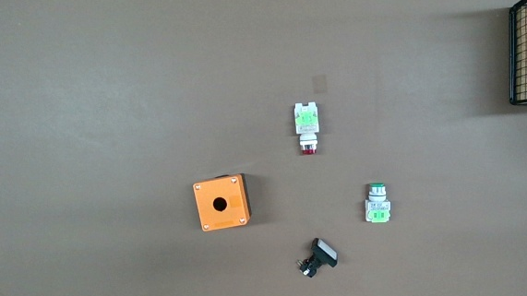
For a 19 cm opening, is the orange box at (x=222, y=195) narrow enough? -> Yep
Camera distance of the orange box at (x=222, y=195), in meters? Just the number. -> 0.56
